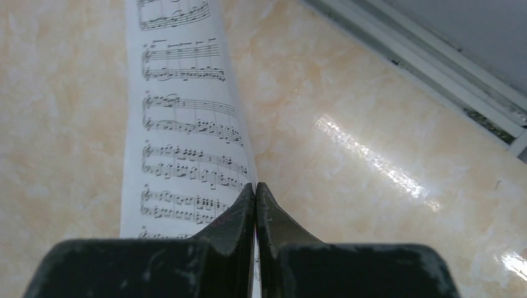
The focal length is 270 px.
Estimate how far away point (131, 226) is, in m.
0.254
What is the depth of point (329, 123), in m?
0.232
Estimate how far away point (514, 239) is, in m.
0.215
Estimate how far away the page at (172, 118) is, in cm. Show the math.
Actual size ≈ 11.0 cm
Opposite edges: (128, 118), (243, 120)
Size in pixels = √((243 − 128)² + (120 − 118)²) = 115 px
Depth = focal length × actual size ÷ size in pixels = 270 × 11.0 ÷ 115 = 25.8 cm
